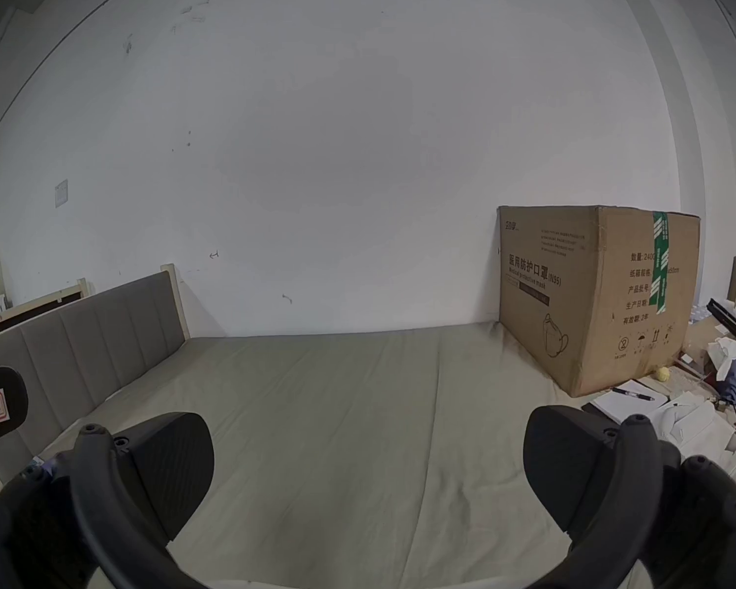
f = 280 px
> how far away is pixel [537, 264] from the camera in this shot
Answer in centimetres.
78.6 centimetres.
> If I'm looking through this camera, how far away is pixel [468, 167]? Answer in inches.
39.6 inches.
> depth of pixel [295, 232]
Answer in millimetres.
1100 millimetres.
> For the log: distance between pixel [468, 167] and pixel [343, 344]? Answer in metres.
0.869 metres.
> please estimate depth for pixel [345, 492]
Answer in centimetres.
43.6 centimetres.
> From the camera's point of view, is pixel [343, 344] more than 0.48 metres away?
Yes.
